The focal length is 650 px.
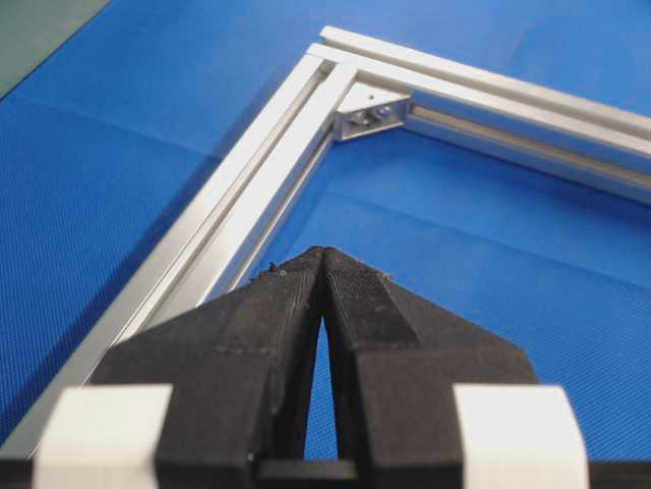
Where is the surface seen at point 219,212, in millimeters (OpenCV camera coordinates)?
(-38, -11, 258)

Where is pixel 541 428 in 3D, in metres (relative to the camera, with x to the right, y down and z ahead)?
(0.022, 0.018, 0.063)

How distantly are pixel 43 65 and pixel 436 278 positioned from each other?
24.5 cm

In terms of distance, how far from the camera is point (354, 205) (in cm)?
29.9

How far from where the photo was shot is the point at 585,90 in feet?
1.206

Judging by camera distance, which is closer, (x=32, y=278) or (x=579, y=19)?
(x=32, y=278)

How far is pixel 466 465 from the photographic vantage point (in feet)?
0.197

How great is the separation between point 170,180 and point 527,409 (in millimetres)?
259

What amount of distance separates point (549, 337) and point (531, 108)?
0.380 ft

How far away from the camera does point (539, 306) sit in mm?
268

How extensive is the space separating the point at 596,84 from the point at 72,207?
293 mm

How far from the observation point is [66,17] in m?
0.387

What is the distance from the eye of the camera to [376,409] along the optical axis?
66 millimetres

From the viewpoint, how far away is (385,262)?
0.279 meters

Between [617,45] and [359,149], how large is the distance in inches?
7.77

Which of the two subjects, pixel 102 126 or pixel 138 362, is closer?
pixel 138 362

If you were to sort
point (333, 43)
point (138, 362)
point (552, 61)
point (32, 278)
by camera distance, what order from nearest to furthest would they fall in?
point (138, 362) → point (32, 278) → point (333, 43) → point (552, 61)

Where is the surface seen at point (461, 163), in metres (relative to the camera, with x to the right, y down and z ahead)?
(0.073, -0.038, 0.322)

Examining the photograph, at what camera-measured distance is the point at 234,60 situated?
36.8 cm

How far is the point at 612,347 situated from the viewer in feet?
0.843

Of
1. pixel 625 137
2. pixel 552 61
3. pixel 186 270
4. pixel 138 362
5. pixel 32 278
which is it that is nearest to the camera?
pixel 138 362

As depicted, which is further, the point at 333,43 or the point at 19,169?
the point at 333,43
